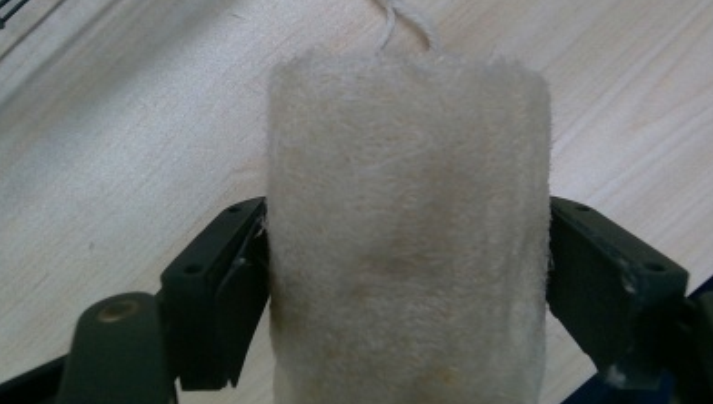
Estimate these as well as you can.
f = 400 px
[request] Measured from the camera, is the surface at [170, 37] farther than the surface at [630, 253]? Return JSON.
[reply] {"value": true}
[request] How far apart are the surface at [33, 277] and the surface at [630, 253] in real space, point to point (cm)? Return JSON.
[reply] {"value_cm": 15.2}
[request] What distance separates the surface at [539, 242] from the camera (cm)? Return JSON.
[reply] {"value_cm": 7.7}
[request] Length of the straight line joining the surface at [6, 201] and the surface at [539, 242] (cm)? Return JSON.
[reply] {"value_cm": 13.8}
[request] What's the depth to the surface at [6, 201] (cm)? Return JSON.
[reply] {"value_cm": 11.2}
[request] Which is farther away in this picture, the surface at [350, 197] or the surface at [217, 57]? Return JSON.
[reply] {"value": "surface at [217, 57]"}
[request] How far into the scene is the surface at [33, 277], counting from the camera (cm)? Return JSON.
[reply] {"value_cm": 11.8}
